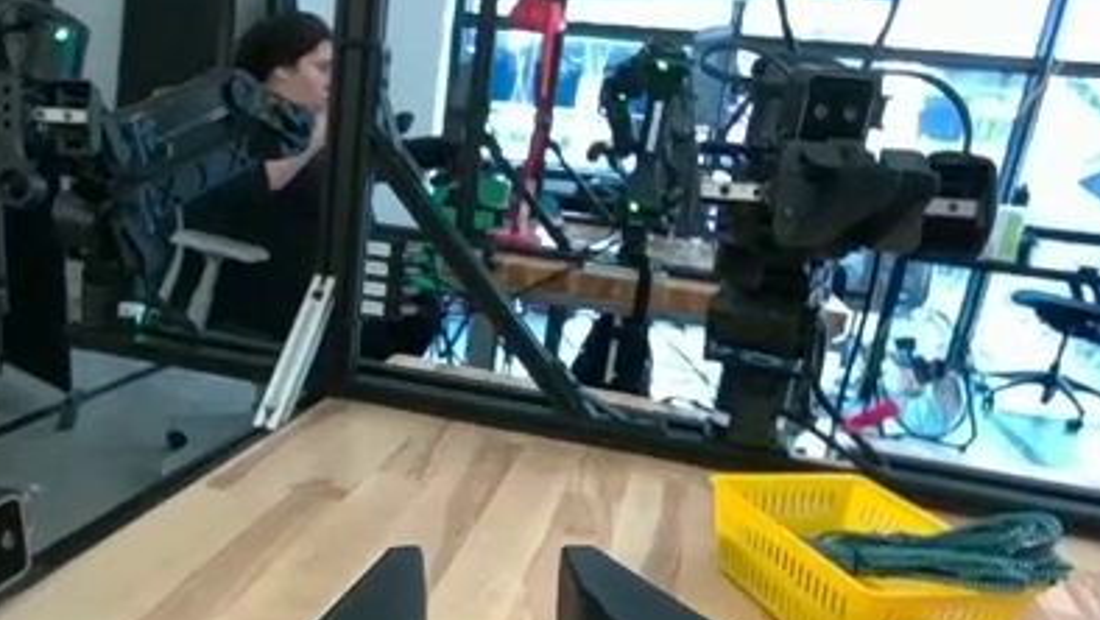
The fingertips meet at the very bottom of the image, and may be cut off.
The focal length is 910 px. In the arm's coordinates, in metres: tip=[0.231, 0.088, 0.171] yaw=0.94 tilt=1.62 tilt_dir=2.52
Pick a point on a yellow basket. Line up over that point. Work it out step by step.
Yellow basket: at (850, 613)
Where the gripper would land: below the picture
Error right in the picture ~ 0.202 m
Error up in the picture ~ 0.295 m
Picture right, in the arm's axes = (cos(yaw), sin(yaw)) = (cos(0.94), sin(0.94)) = (0.590, 0.808)
Picture up, in the arm's axes = (-sin(yaw), cos(yaw)) = (-0.808, 0.590)
Move = error right * picture right + error up * picture up = 0.202 * (0.590, 0.808) + 0.295 * (-0.808, 0.590) = (-0.119, 0.337) m
New position = tip + move = (0.231, 0.088) + (-0.119, 0.337) = (0.112, 0.425) m
Distance to move = sqrt((-0.119)**2 + 0.337**2) = 0.357 m
Lined up already (within 0.02 m)? 0.357 >= 0.02, so no
